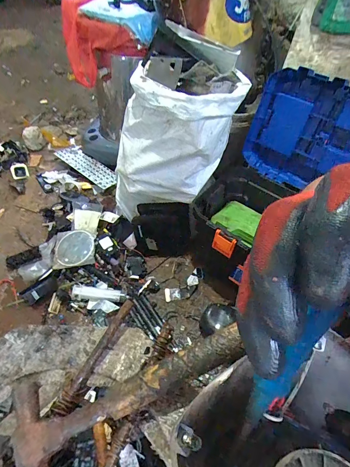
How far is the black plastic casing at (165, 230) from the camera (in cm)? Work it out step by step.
Endpoints: (133, 229), (190, 229)
Actual span ≈ 16.3 cm
Apparent span = 190 − 133 = 57 px
Focal length ≈ 290 px
Distance from the camera = focal length × actual span / apparent span = 290 × 16.3 / 57 = 82.9 cm
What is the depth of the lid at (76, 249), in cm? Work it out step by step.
Endpoints: (54, 249), (94, 249)
Actual span ≈ 11.7 cm
Apparent span = 94 − 54 = 40 px
Distance from the camera = focal length × actual span / apparent span = 290 × 11.7 / 40 = 84.8 cm
